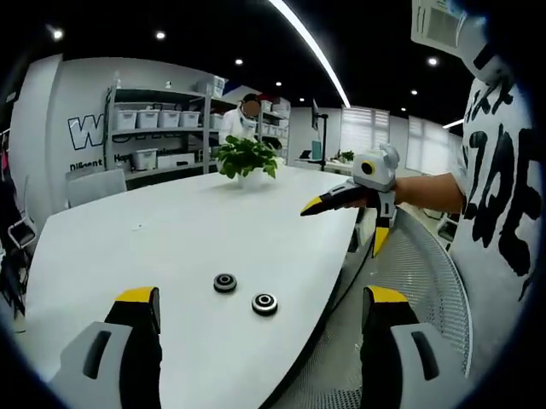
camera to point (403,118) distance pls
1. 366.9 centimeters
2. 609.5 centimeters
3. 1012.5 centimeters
1
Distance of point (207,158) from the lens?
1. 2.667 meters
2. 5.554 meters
1
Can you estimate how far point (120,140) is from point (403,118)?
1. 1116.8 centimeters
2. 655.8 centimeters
2
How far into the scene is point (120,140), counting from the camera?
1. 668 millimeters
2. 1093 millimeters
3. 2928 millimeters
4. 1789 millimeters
4
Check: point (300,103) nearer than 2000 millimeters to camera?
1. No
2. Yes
1
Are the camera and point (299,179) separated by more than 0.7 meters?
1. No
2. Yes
2
